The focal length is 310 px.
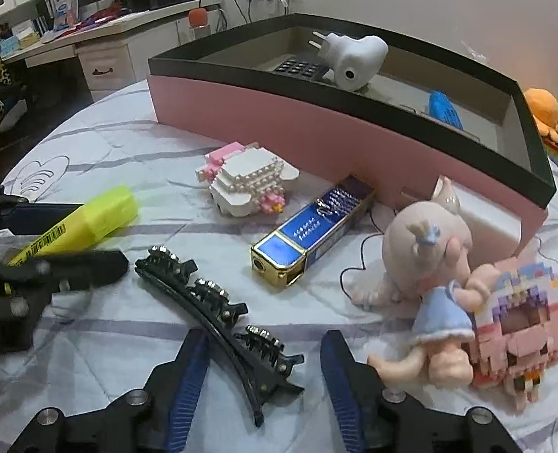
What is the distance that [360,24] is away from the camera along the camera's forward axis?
305 millimetres

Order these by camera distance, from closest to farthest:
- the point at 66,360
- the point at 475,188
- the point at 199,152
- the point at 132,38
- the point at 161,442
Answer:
the point at 161,442
the point at 66,360
the point at 475,188
the point at 199,152
the point at 132,38

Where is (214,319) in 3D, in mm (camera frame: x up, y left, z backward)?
(-37, 26, -117)

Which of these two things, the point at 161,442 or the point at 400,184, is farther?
the point at 400,184

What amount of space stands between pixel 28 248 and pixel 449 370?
0.680ft

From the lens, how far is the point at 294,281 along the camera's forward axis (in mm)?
140

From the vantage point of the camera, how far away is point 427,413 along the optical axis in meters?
0.066

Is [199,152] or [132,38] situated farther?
[132,38]

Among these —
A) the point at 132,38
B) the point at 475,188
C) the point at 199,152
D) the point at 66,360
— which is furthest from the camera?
the point at 132,38

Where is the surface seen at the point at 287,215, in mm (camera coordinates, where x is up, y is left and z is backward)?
(6, -4, -168)

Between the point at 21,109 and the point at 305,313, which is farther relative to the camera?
the point at 21,109

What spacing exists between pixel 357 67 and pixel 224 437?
0.281 m

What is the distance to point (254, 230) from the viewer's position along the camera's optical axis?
0.526ft

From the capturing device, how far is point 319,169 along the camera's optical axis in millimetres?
188

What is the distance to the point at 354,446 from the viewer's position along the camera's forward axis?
6.5cm

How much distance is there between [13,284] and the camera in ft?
0.277

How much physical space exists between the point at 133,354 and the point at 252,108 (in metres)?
0.153

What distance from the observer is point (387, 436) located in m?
0.061

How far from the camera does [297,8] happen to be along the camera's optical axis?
0.991 meters

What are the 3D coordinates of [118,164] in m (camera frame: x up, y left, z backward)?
(0.047, 0.114, -0.200)

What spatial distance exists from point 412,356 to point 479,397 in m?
0.045

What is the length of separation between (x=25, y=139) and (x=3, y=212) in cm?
158.4

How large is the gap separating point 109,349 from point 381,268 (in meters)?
0.131
